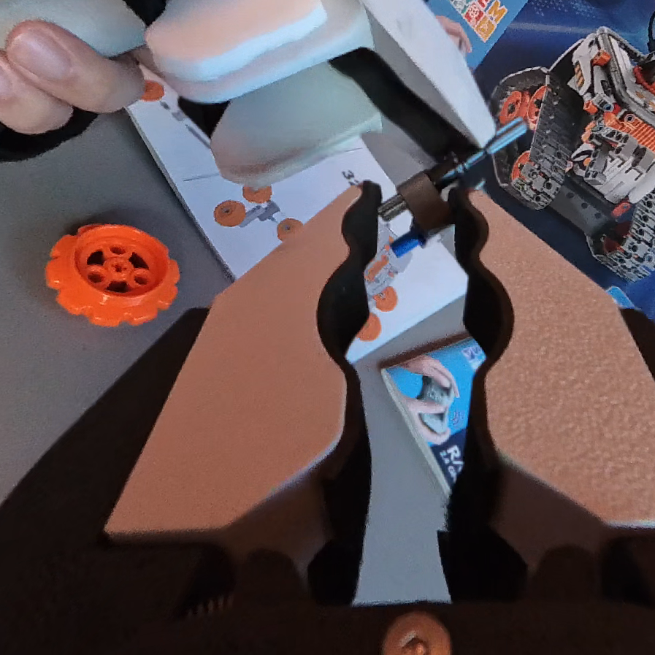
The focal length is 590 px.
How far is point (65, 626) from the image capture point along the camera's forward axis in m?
0.066

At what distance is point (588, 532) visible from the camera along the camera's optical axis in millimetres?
64

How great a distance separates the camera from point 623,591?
6.2 cm

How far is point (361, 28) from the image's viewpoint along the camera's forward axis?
0.130m

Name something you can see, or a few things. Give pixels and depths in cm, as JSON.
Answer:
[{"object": "brown beam", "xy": [420, 195], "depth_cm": 13.6}, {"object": "axle", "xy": [512, 134], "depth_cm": 13.6}]

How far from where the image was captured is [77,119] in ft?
0.619

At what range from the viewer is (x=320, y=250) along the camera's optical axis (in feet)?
0.357

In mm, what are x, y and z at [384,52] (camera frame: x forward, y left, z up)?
(133, -15, 67)

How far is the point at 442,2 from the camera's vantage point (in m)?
0.344

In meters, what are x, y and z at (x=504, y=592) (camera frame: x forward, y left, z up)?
(0.215, -0.066, -0.091)

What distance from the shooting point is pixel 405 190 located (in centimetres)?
13.7
